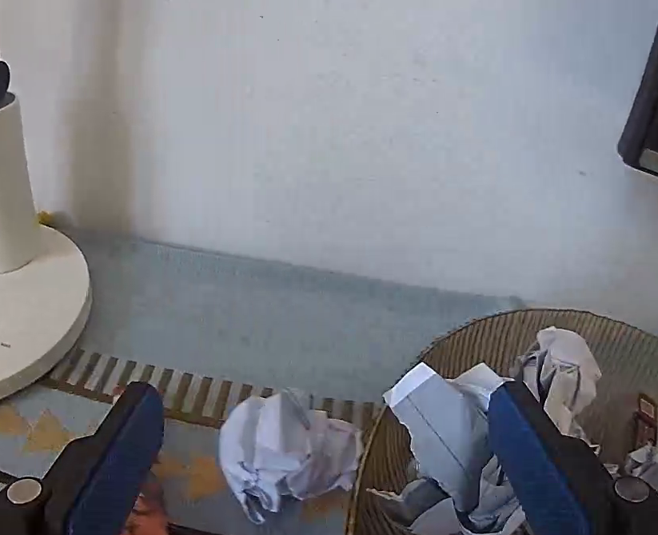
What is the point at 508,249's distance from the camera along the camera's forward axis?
316 millimetres

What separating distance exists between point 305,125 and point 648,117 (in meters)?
0.18

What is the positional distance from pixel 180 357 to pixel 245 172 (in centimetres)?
11.8

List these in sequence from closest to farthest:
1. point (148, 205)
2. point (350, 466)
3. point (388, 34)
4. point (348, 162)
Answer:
point (350, 466)
point (388, 34)
point (348, 162)
point (148, 205)

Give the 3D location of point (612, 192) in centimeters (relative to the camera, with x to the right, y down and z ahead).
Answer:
(18.6, -4.8, 28.4)

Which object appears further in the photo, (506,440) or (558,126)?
(558,126)

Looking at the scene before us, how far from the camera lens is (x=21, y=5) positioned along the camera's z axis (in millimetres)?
234

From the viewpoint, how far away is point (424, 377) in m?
0.14

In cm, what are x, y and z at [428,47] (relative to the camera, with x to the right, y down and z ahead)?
(5.4, -11.9, 24.6)

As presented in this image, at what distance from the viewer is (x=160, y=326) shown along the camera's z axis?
0.890ft

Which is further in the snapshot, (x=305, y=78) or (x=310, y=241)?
(x=310, y=241)

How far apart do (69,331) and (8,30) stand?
200 mm

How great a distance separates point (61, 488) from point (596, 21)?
0.31 metres

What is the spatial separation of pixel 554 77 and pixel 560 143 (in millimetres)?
42

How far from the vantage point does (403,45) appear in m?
0.25

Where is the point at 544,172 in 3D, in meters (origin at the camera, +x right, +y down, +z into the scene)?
(0.134, -0.058, 0.282)

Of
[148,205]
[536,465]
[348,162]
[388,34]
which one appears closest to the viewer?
[536,465]

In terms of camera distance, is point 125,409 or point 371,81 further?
point 371,81

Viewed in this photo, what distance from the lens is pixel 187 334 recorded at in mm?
271

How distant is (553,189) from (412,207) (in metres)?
0.09

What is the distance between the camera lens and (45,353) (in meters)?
0.22

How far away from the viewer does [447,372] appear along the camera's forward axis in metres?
0.20

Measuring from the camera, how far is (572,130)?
26.5 cm
